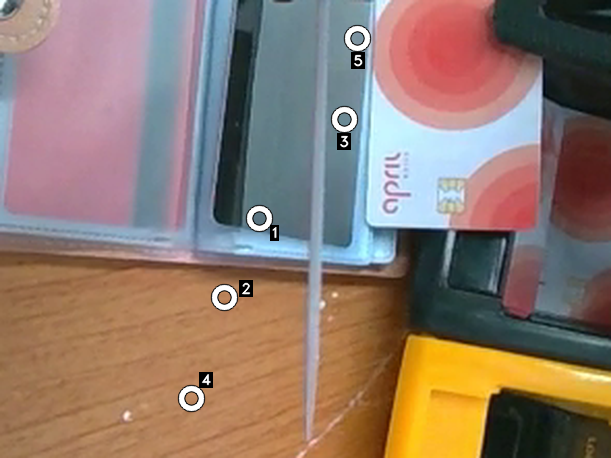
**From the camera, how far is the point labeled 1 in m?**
0.24 meters

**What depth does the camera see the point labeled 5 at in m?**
0.26 meters

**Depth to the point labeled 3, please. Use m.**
0.26 meters

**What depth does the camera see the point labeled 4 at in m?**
0.23 meters

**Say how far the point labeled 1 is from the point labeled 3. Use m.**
0.05 meters

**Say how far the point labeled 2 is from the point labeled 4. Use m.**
0.03 meters

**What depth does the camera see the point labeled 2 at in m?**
0.24 meters

